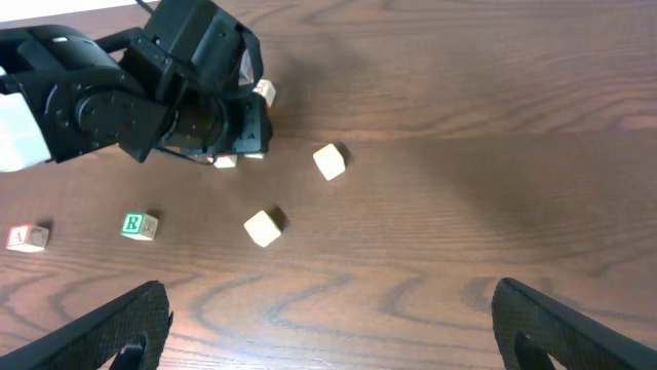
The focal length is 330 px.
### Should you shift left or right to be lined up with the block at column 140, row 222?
Left

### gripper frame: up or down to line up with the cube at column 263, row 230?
Down

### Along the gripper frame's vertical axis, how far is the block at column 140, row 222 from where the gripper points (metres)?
0.158m down

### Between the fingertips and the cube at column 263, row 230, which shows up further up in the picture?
The cube at column 263, row 230

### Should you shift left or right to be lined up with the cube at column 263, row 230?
Left

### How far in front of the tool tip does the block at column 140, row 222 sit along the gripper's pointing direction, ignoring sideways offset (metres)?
0.304m

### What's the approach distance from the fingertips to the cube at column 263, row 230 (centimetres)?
27.4cm

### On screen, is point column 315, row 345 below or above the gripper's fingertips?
Below

